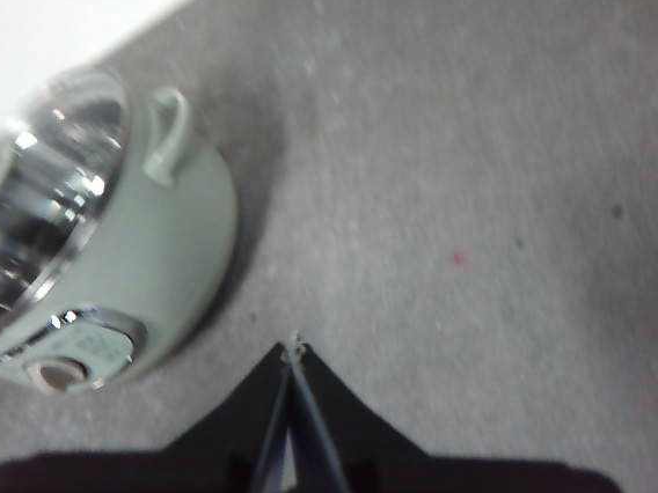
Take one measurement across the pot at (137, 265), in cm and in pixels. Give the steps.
True size ≈ 22.9 cm
Edge pixels: (35, 388), (115, 77)
Size in the image = √((115 - 35)² + (388 - 77)²) = 321 px
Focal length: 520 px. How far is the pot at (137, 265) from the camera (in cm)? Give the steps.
Distance from the camera = focal length × true size / size in the image = 520 × 22.9 / 321 = 37.1 cm
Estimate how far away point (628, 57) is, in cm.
32.0
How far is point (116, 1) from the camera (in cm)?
71.1
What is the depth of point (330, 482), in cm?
8.1
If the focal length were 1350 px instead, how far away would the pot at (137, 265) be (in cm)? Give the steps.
Distance from the camera = focal length × true size / size in the image = 1350 × 22.9 / 321 = 96.3 cm
